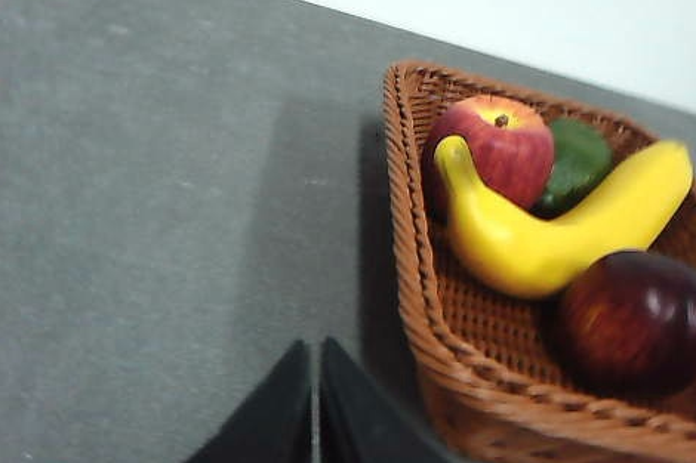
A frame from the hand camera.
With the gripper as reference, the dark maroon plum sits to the right.
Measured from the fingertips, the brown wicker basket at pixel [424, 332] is 11.0 cm away.
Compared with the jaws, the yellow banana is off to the right.
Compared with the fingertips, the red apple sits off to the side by 9.2 cm to the right.
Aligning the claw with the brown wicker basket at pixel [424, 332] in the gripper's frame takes 3.5 cm to the right and 5.1 cm down.
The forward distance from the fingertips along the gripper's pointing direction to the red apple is 22.7 cm.
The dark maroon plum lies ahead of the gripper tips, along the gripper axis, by 13.6 cm.
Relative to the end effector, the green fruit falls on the right.
